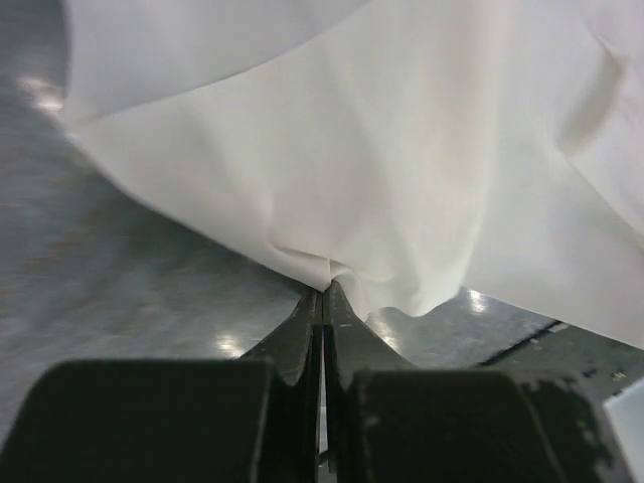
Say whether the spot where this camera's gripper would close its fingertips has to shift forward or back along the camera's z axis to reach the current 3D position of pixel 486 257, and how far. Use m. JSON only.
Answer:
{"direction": "forward", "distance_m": 0.019}

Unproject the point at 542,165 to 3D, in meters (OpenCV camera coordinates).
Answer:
(0.084, -0.030, 0.153)

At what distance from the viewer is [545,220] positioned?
0.167 meters

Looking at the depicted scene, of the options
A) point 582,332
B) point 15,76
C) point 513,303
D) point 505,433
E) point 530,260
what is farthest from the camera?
point 582,332

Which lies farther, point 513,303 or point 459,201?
point 513,303

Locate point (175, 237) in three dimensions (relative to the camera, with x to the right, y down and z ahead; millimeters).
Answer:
(-47, -2, 121)

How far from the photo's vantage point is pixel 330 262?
5.66 inches

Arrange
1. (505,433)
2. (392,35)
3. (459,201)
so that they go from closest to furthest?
(505,433)
(392,35)
(459,201)

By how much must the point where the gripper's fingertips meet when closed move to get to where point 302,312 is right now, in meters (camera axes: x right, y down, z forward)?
(-0.005, 0.001, -0.038)

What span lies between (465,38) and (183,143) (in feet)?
0.293

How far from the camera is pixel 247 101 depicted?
110 mm

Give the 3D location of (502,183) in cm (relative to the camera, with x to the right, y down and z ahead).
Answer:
(6.8, -2.3, 15.1)

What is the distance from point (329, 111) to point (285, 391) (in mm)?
93

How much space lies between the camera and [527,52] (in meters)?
0.130

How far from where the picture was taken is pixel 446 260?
15.6cm

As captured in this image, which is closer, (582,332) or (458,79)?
(458,79)

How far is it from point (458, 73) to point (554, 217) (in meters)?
0.084

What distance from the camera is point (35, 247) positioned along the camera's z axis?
10.8cm

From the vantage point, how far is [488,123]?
0.136 m

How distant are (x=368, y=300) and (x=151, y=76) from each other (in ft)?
0.350

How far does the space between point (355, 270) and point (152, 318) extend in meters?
0.072

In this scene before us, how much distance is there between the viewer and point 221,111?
0.108m

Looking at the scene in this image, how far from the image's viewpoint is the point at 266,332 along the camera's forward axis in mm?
150

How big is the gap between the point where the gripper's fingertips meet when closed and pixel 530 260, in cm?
9.7

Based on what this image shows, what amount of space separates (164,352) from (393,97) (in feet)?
0.380

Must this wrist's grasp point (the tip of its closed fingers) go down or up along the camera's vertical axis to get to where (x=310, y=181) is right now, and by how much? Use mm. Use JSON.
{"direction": "up", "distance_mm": 38}

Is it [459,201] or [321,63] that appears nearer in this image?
[321,63]
